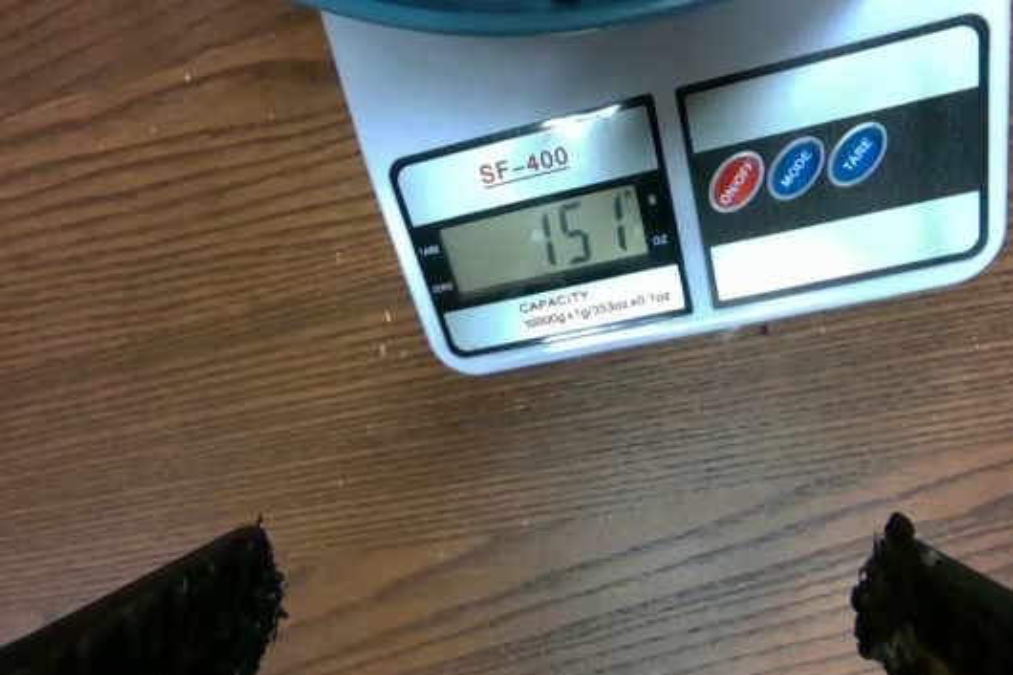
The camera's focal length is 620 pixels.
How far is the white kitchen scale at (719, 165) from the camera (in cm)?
15.2
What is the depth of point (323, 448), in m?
0.206
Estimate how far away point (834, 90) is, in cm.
14.2
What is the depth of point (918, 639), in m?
0.084
